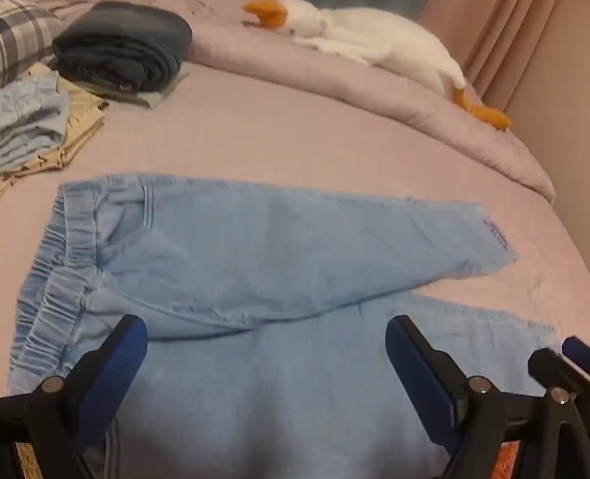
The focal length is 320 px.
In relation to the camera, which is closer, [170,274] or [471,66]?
[170,274]

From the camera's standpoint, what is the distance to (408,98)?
26.68 inches

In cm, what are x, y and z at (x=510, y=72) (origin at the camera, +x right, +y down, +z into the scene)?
(123.7, -91.3, 128.5)

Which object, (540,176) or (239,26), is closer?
(239,26)

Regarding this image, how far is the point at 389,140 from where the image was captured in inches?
23.80

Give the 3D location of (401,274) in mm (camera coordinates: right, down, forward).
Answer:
(112, 37, 319)

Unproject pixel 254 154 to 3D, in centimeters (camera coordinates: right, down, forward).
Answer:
(-5.4, -11.6, 41.6)

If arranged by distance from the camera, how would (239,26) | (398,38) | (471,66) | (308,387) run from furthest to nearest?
(471,66)
(398,38)
(239,26)
(308,387)

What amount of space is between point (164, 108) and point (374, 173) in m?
0.346

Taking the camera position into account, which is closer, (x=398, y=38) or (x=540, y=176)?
(x=398, y=38)

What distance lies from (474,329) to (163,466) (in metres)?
0.355

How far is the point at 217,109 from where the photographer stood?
1.537 feet

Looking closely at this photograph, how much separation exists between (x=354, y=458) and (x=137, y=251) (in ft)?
0.813

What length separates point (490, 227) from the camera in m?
0.521

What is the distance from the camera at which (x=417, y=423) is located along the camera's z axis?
0.235 meters

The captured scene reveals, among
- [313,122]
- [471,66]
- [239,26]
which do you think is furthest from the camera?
[471,66]

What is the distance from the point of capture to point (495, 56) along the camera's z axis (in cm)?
123.6

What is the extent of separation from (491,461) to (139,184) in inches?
12.75

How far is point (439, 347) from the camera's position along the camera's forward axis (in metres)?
0.299

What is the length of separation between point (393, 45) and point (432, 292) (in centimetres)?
71.5

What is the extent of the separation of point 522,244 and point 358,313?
0.495 metres

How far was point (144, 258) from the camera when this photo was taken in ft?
0.807

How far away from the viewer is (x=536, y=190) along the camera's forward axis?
82.8cm
